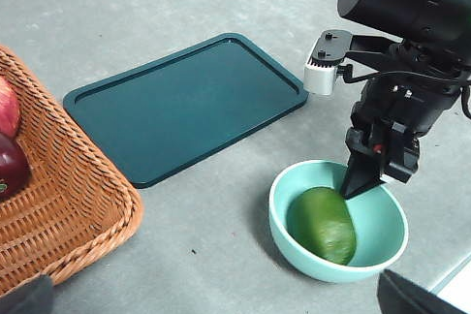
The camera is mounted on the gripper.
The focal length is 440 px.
From the tips of the fingers, how far is it to the avocado at column 323, row 224 (centimetres)?
27.7 cm.
Give me the side offset to the dark tray at column 188, row 104, measured from the fingertips. (in centimetres)
Left 3.5 cm.
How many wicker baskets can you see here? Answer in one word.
One
To grab the bowl at column 308, row 254, do I steer left or right?
Right.
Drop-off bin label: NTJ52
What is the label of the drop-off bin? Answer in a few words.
NTJ52
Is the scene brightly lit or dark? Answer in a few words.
Brightly lit
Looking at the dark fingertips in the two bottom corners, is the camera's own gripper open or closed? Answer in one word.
Open
